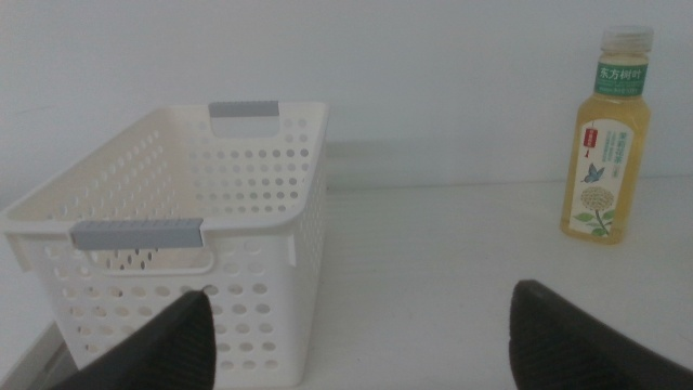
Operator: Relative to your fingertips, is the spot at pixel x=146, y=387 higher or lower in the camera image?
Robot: Lower
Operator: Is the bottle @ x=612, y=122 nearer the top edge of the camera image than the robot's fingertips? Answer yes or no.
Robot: Yes
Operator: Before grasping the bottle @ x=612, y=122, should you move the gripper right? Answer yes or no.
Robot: Yes
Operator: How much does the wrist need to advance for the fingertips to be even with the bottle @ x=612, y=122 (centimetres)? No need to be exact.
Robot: 34
